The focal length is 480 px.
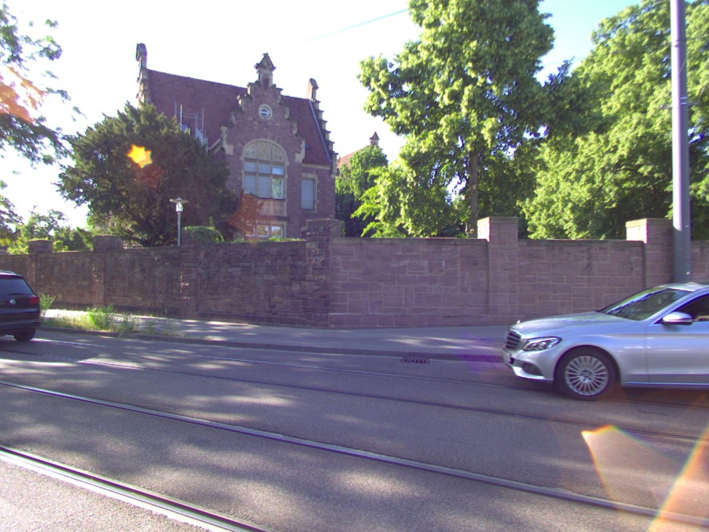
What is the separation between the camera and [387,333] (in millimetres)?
11608

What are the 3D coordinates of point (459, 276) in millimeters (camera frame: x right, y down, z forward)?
(2647, 268, 12596)

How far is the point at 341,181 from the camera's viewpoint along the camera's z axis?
7520 centimetres

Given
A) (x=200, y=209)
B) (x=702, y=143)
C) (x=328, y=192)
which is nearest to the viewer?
(x=200, y=209)

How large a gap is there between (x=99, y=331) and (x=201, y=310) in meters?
3.18

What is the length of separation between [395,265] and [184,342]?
5.49 metres

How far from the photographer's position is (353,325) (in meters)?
12.1

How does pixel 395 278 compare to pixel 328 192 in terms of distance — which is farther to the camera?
pixel 328 192

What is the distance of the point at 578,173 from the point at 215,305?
27.9 meters

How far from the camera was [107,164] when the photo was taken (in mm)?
21425

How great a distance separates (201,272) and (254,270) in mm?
2123

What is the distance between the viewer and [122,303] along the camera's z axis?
16237mm

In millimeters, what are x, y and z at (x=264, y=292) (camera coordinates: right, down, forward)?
(-2502, 720, 13222)

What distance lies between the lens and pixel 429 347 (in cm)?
965

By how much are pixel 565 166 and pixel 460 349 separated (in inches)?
1425

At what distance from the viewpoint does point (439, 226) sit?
24.3 m

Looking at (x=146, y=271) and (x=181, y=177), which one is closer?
(x=146, y=271)

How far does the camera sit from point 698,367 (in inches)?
237

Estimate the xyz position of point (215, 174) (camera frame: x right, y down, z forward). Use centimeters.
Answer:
(-659, -425, 2226)

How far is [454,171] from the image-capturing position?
20880 millimetres

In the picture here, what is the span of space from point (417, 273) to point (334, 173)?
32.0 metres

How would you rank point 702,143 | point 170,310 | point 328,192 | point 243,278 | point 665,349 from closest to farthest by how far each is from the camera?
point 665,349
point 243,278
point 170,310
point 702,143
point 328,192

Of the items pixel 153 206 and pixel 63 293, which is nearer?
pixel 63 293
